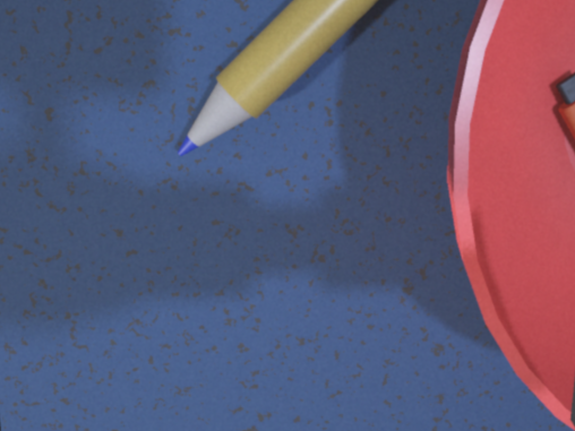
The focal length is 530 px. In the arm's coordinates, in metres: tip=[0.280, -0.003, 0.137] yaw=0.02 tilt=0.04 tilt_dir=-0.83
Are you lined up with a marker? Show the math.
Marker: at (326, 10)
Going straight down, the gripper lands at: (281, 234)
Gap right in the image ~ 0.012 m
Gap up in the image ~ 0.069 m
Image right, in the arm's axes = (cos(yaw), sin(yaw)) = (cos(0.02), sin(0.02)) = (1.000, 0.020)
Image up, in the arm's axes = (-sin(yaw), cos(yaw)) = (-0.020, 1.000)
Move = gap right * image right + gap up * image up = 0.012 * (1.000, 0.020) + 0.069 * (-0.020, 1.000) = (0.011, 0.069) m
Goal = tip + move = (0.280, -0.003) + (0.011, 0.069) = (0.291, 0.066) m
Distance to move = sqrt(0.011**2 + 0.069**2) = 0.070 m
Lined up (within 0.02 m)? 0.070 >= 0.02, so no
